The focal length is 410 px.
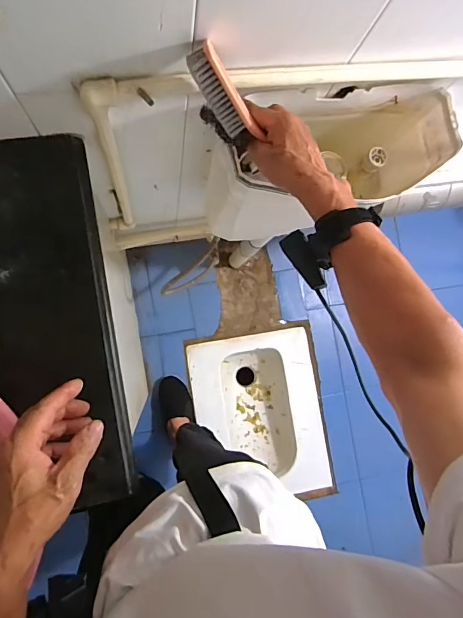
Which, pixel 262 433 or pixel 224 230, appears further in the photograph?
pixel 262 433

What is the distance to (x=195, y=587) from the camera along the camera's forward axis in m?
0.333

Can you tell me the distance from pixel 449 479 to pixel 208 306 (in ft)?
3.713

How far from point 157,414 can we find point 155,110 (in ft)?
3.206

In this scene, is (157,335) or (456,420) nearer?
(456,420)

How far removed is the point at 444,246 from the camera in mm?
1551

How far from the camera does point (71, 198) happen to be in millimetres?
569

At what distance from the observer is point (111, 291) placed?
99.6cm

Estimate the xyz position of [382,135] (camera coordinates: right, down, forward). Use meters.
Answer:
(0.265, -0.305, 0.727)

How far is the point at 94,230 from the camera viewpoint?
1.912ft

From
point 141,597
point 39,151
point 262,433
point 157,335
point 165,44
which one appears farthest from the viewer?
point 262,433

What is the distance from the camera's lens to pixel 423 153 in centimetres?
66.9

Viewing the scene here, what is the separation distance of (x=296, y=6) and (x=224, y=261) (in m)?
0.968

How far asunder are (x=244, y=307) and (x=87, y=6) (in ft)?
3.467

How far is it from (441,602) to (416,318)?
21.4 cm

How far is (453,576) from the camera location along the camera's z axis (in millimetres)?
203

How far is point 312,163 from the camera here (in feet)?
1.498

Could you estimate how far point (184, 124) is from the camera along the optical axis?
0.608m

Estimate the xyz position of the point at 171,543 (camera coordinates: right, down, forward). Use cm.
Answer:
(-5.9, 22.8, 40.3)

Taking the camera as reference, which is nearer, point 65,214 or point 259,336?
point 65,214

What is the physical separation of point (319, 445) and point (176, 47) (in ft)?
4.118

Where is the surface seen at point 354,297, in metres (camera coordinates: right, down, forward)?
(0.122, -0.011, 0.409)

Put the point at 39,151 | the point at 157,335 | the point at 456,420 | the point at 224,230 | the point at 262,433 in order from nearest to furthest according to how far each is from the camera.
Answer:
the point at 456,420, the point at 39,151, the point at 224,230, the point at 157,335, the point at 262,433
